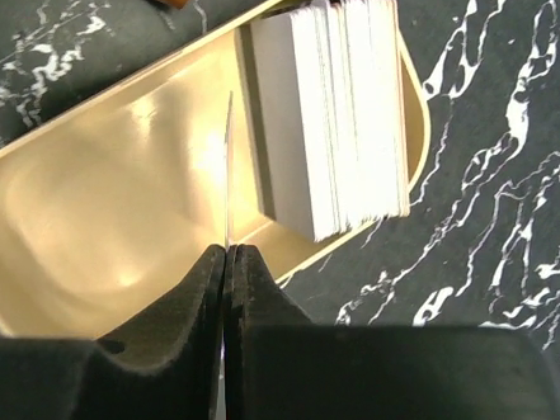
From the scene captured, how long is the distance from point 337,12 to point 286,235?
10.1cm

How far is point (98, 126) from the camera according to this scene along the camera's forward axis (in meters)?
0.21

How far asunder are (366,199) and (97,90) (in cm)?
12.1

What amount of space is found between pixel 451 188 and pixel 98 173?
189 millimetres

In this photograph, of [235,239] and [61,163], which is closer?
[61,163]

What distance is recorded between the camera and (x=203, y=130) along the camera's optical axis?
0.733 ft

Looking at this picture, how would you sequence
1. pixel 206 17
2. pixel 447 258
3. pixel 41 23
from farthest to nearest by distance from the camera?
pixel 447 258
pixel 206 17
pixel 41 23

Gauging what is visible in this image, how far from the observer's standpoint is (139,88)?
20.8 cm

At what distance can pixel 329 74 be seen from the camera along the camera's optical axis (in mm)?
179

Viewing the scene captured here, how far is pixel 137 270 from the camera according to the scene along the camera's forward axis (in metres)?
0.23

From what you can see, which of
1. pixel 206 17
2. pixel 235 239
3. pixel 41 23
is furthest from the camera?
pixel 235 239

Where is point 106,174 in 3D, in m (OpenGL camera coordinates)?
(-0.076, 0.015, -0.213)

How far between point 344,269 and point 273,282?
169mm

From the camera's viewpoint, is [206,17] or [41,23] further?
[206,17]

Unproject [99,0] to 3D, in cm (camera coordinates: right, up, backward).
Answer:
(-7.4, 8.6, -19.9)

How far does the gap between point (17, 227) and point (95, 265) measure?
0.121 ft

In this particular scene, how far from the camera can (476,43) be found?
0.27 m

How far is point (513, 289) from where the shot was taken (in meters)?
0.32

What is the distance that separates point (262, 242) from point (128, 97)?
0.292ft

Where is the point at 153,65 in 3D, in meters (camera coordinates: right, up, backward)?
(-0.049, 0.055, -0.187)

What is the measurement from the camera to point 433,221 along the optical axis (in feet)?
0.94

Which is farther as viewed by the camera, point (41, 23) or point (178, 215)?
point (178, 215)

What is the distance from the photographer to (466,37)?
0.870 feet
